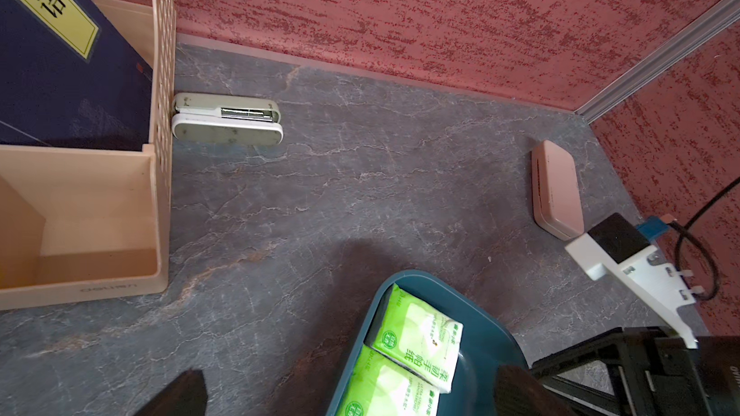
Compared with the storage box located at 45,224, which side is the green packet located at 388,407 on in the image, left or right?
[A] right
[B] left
[A] right
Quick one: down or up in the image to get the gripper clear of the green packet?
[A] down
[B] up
[B] up
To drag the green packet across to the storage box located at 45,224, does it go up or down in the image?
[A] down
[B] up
[B] up
